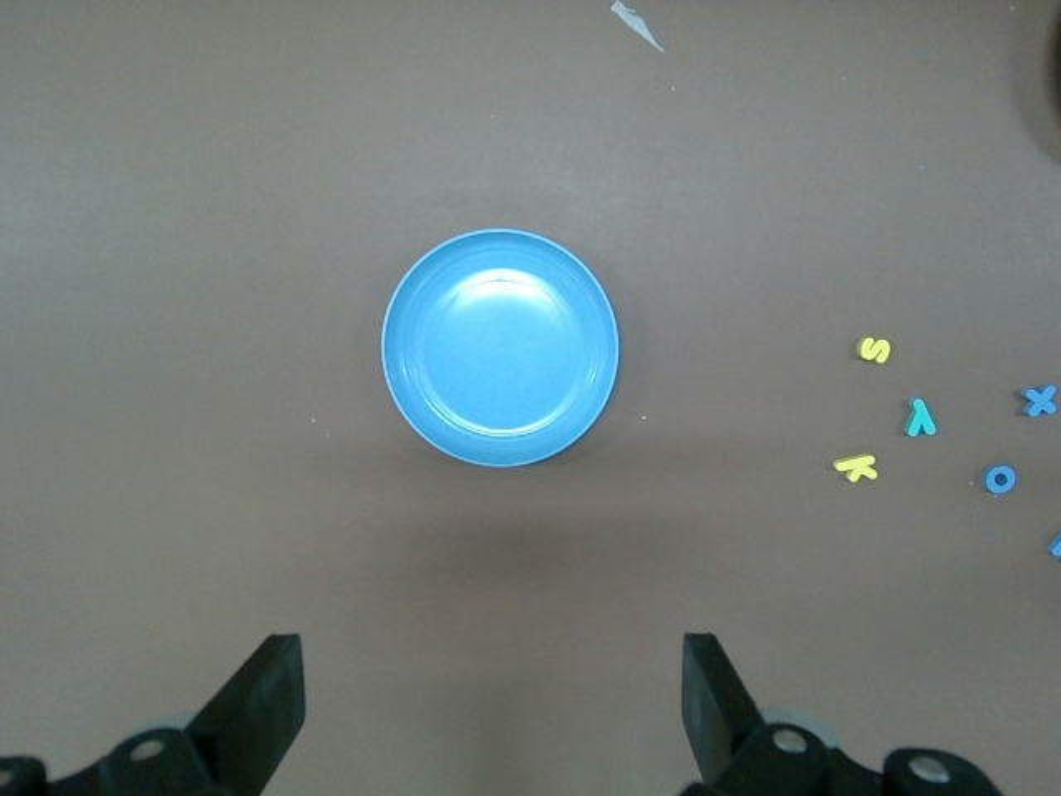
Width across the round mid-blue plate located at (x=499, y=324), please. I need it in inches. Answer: 7.8
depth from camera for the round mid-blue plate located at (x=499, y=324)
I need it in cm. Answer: 55.0
